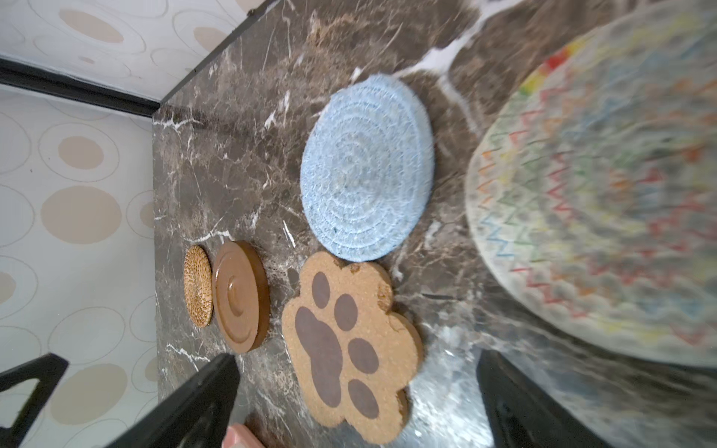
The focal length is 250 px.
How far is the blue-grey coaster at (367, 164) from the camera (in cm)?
14.7
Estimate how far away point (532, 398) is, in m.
0.069
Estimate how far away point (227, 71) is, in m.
0.284
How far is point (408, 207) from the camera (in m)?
0.136
